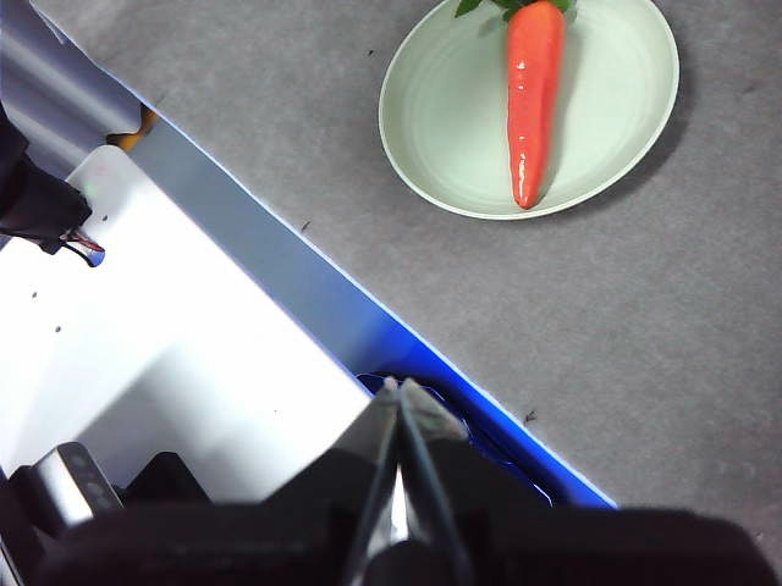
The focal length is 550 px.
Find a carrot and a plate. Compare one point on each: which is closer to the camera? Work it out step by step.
Carrot: at (535, 23), depth ≈ 36.5 cm
Plate: at (444, 94), depth ≈ 42.2 cm
Compare the depths: 36.5 < 42.2
Answer: carrot
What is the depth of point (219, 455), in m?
0.39
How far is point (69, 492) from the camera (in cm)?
34.6
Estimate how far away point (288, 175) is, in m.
0.45
